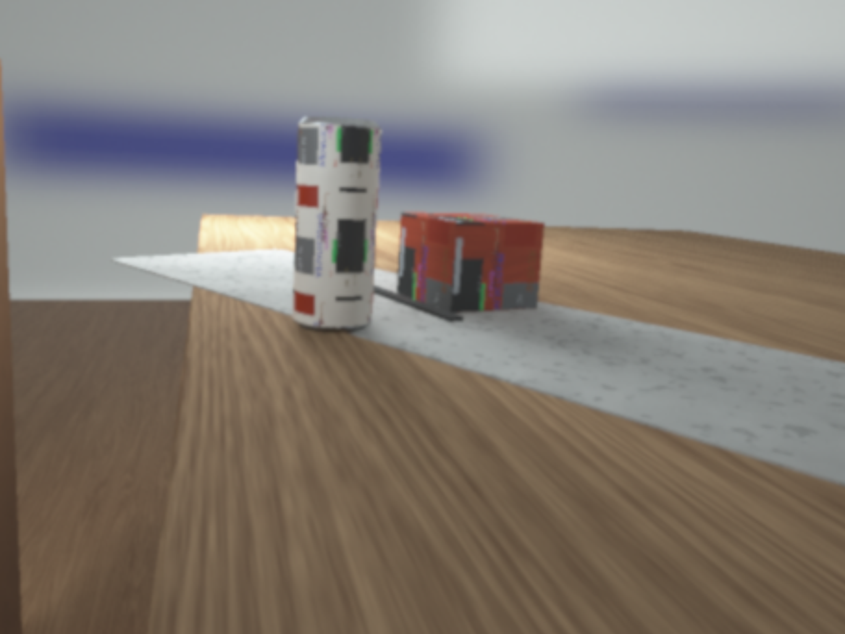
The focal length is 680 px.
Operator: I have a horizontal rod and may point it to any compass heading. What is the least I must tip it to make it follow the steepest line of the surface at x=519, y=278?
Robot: 90 deg
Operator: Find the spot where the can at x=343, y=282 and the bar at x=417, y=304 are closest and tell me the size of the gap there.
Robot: 2 in
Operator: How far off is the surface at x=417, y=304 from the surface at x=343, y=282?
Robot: 4 in
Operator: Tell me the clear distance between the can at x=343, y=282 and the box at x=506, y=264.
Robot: 3 in
